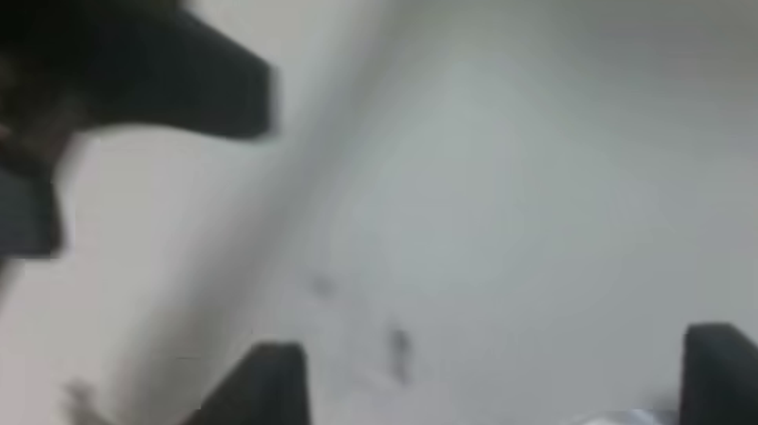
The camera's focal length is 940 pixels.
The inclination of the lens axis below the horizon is 32°.
